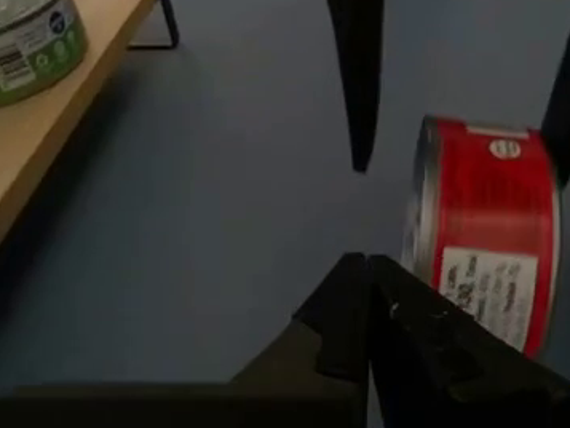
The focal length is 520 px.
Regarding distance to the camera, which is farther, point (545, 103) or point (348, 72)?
point (545, 103)

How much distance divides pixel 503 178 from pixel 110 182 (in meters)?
0.19

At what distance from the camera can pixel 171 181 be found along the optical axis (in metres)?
0.26

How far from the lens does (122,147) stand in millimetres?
275

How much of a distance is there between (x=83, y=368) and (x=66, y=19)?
0.15 m

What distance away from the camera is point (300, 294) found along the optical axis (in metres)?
0.20

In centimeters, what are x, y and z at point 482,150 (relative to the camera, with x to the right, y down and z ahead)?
(5.1, -1.6, 13.0)

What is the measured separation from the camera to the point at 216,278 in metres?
0.21

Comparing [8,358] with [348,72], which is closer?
[348,72]

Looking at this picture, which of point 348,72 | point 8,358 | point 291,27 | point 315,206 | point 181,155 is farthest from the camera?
point 291,27

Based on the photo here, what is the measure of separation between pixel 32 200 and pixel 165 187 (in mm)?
63

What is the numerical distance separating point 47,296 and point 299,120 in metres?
0.15

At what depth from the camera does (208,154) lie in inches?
10.47

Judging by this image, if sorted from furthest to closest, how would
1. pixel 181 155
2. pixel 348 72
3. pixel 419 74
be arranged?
1. pixel 419 74
2. pixel 181 155
3. pixel 348 72

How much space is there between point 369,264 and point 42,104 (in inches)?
7.41

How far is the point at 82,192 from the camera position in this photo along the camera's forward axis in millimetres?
256

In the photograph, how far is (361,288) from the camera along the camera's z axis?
86 millimetres

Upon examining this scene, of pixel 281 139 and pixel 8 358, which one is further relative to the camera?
pixel 281 139

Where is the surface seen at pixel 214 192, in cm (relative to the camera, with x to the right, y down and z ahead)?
(-3.2, -1.0, 24.7)

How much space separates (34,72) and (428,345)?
0.719 ft

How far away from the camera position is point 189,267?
0.22 meters

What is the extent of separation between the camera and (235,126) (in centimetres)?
27.8

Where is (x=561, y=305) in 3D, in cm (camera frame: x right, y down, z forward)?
(10.5, 3.5, 19.0)
